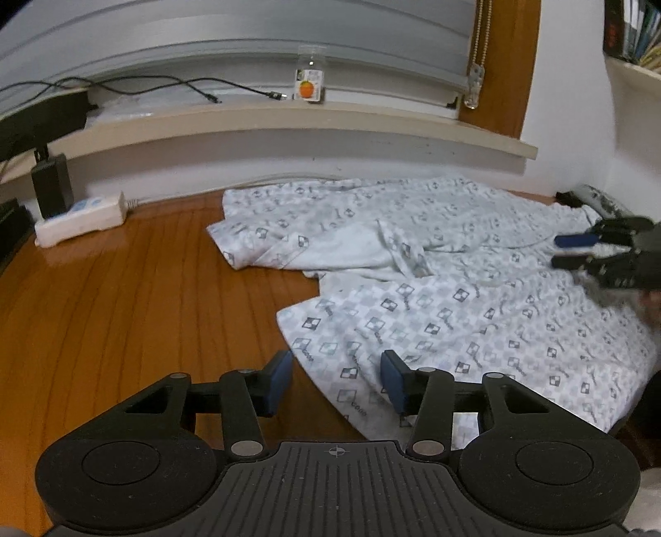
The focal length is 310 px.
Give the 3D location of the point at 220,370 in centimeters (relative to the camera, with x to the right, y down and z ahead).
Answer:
(-6.7, 5.1, 16.2)

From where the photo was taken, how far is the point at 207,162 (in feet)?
1.16

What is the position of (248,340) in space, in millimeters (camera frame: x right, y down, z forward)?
(-55, 36, 183)

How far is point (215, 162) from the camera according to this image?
0.36m

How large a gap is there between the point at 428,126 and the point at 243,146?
25.7cm

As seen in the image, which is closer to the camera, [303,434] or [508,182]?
[303,434]

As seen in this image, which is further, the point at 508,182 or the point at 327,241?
the point at 508,182

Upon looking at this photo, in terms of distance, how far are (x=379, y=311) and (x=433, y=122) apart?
32.7cm

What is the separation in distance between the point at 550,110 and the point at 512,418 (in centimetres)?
70.6

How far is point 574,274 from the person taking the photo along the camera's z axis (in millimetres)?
283

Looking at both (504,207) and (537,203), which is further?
(537,203)

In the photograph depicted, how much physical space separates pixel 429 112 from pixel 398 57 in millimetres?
134

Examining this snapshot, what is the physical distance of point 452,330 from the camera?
0.20m

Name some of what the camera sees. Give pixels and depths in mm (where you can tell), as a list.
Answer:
- wooden floor (124, 298): 196 mm
- window ledge (289, 120)
- small bottle (311, 81): 349 mm
- patterned garment (475, 298): 229 mm

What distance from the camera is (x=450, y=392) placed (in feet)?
0.28

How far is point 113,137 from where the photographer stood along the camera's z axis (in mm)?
253

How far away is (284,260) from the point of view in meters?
0.23

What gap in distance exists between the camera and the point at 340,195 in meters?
0.35
